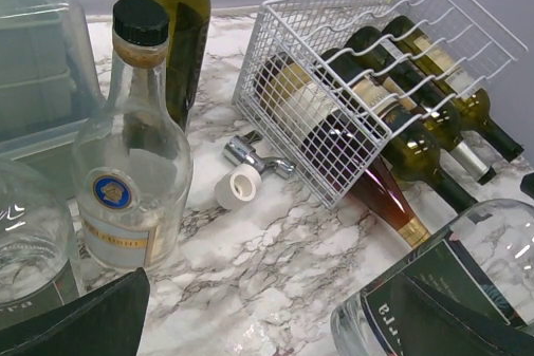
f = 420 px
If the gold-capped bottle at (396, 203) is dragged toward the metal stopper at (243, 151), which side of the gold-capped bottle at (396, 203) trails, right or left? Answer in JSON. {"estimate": "right"}
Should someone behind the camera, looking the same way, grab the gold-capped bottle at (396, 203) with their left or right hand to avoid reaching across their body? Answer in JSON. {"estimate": "right"}
